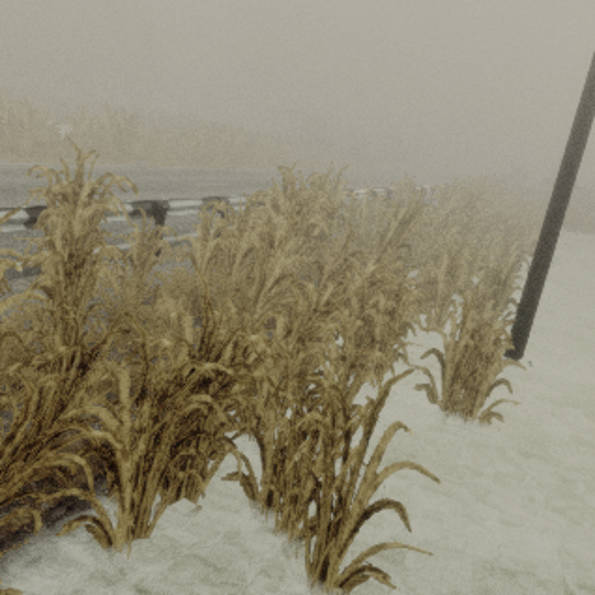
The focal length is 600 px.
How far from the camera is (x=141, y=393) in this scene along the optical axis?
12.9ft

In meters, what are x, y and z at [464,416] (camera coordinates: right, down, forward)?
(2.02, 1.39, 7.10)

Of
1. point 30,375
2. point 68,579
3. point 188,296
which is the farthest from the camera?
point 188,296

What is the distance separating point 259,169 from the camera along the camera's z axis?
93.9 ft

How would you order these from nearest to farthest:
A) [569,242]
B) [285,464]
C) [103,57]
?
[285,464] → [569,242] → [103,57]

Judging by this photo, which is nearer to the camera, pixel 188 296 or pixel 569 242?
pixel 188 296

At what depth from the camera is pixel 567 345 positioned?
41.2 ft

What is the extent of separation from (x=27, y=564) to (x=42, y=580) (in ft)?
0.47

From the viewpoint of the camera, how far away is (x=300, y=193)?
31.9 ft

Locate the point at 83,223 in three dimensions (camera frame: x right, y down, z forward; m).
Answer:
(-2.36, -0.86, 6.87)

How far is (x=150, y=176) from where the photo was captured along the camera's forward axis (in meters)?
18.2

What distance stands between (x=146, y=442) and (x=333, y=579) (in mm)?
1546

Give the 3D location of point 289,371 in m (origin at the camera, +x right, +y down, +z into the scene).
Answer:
(-0.04, 0.54, 4.58)

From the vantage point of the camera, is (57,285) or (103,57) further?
(103,57)

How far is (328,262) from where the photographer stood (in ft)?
28.5

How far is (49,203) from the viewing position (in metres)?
6.89

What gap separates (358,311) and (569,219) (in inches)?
1149

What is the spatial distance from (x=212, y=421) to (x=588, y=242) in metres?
31.8

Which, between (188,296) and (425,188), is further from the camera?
(425,188)

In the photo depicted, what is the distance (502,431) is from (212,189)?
490 inches
